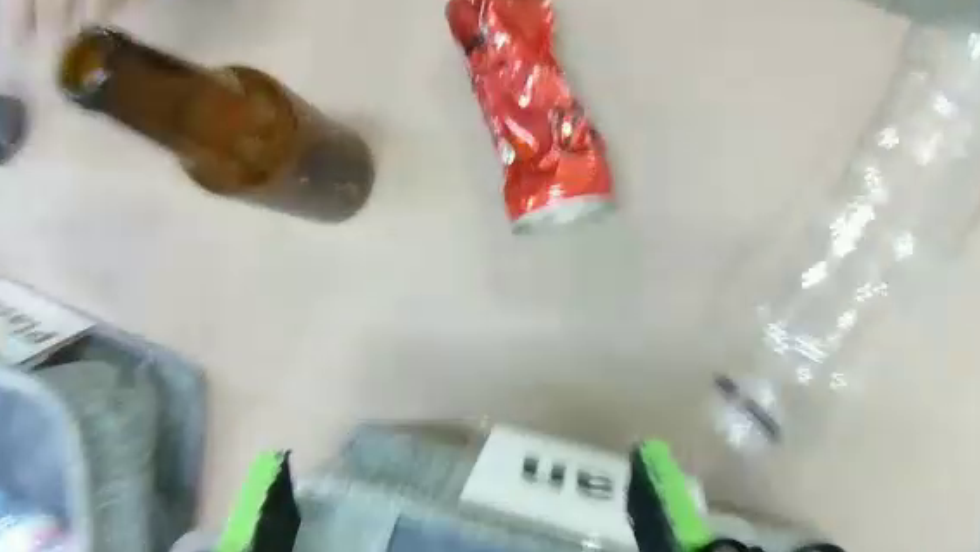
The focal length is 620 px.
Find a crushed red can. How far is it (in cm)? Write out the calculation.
Pixel: (529, 104)
Opposite edges: (482, 114), (570, 87)
Size in the image = sqrt((570 - 482)^2 + (114 - 87)^2) = 92 px
Real size ≈ 4.3 cm
Distance from the camera = focal length * real size / size in the image = 620 * 4.3 / 92 = 29.0 cm
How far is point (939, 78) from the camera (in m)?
0.27
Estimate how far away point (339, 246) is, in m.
0.34
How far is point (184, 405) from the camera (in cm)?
34.4
